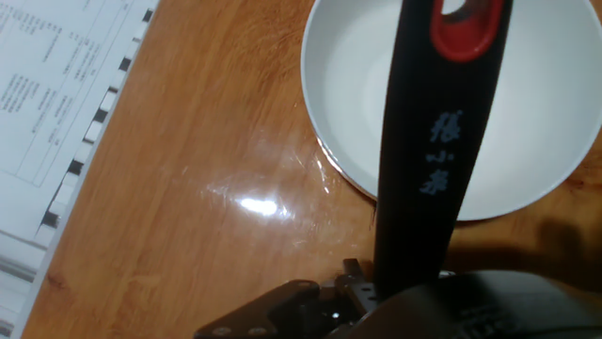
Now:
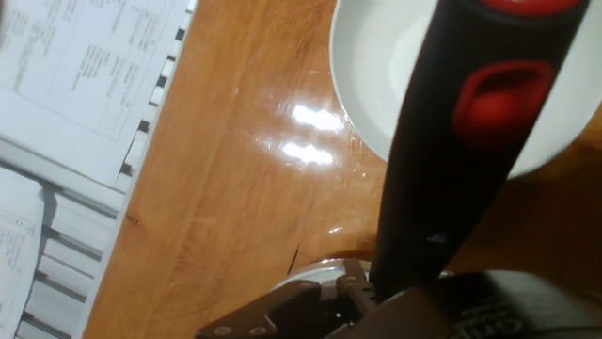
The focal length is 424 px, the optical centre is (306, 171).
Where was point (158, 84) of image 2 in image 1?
[96, 118]
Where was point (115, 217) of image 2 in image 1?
[32, 279]
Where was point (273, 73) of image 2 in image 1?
[232, 106]
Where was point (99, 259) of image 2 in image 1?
[8, 334]
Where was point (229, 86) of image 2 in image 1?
[181, 120]
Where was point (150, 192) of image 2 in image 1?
[79, 247]
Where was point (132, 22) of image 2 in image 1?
[68, 49]
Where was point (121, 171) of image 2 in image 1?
[44, 222]
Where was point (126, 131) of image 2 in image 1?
[53, 173]
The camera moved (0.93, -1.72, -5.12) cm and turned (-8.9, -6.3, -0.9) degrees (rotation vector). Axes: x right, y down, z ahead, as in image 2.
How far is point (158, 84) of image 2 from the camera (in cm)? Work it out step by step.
Match in image 1: (96, 118)
Lens distortion: small
Without the rotation = (96, 118) rotated by (8.9, 6.3, 0.9) degrees = (147, 50)
Shift in y = 50 - 84 = -34 px
Pixels from centre = 50 - 171 = -121 px
Depth = (focal length * move down - pixels from centre * move ahead) / shift = (424 * (-1.72) - (-121) * (-5.12)) / (-34) = (-729.28 - 619.52) / (-34) = -1348.8 / (-34) = 39.7 cm
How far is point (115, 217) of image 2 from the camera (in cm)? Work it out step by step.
Match in image 1: (32, 279)
Lens distortion: small
Without the rotation = (32, 279) rotated by (8.9, 6.3, 0.9) degrees = (99, 203)
Shift in x = 99 - 115 = -16 px
Pixels from centre = 99 - 306 = -207 px
Depth = (focal length * move right - pixels from centre * move ahead) / shift = (424 * 0.93 - (-207) * (-5.12)) / (-16) = (394.32 - 1059.84) / (-16) = -665.52 / (-16) = 41.6 cm
